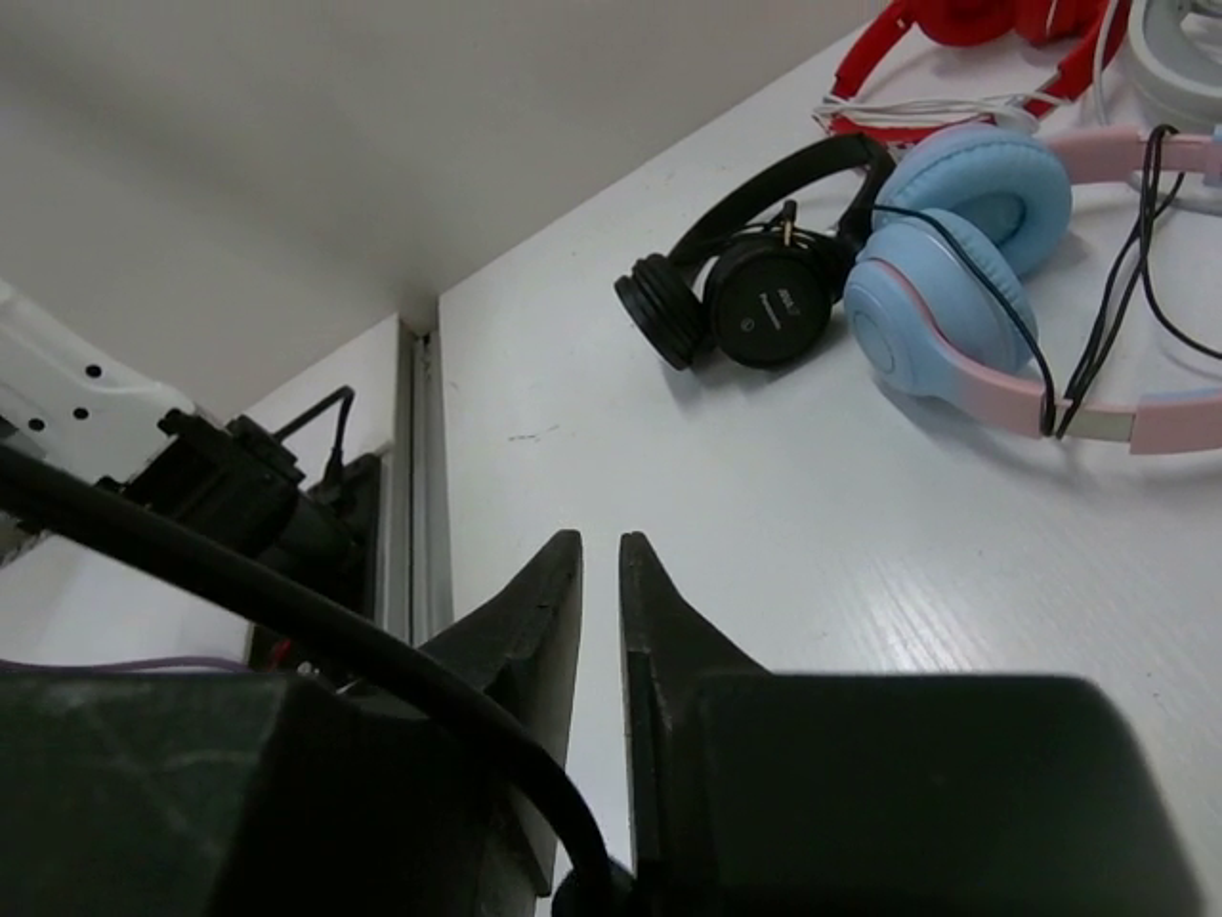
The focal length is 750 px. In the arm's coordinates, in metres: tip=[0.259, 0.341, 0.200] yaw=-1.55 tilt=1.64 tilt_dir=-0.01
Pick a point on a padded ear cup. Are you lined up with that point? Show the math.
Padded ear cup: at (986, 172)
Going straight down, the gripper lands at: (847, 829)
Gap right in the picture ≈ 0.132 m
Gap up in the picture ≈ 0.235 m
Picture right, in the arm's axes = (cos(yaw), sin(yaw)) = (cos(-1.55), sin(-1.55)) = (0.021, -1.000)
Picture up, in the arm's axes = (-sin(yaw), cos(yaw)) = (1.000, 0.021)
Move = gap right · picture right + gap up · picture up = 0.132 · (0.021, -1.000) + 0.235 · (1.000, 0.021) = (0.238, -0.127) m
New position = tip + move = (0.259, 0.341) + (0.238, -0.127) = (0.497, 0.214) m
Length of the move = √(0.238² + (-0.127)²) = 0.270 m
Lined up (within 0.02 m)? 0.270 ≥ 0.02, so no
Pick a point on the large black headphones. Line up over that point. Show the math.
Large black headphones: at (774, 285)
Going straight down, the gripper lands at: (847, 829)
Gap right in the picture ≈ 0.025 m (measured parallel to the ground, though from here the point appears left of the landing spot)
Gap up in the picture ≈ 0.247 m
Picture right, in the arm's axes = (cos(yaw), sin(yaw)) = (cos(-1.55), sin(-1.55)) = (0.021, -1.000)
Picture up, in the arm's axes = (-sin(yaw), cos(yaw)) = (1.000, 0.021)
Move = gap right · picture right + gap up · picture up = 0.025 · (0.021, -1.000) + 0.247 · (1.000, 0.021) = (0.248, -0.020) m
New position = tip + move = (0.259, 0.341) + (0.248, -0.020) = (0.507, 0.321) m
Length of the move = √(0.248² + (-0.020)²) = 0.249 m
Lined up to begin with (within 0.02 m)? 0.249 ≥ 0.02, so no
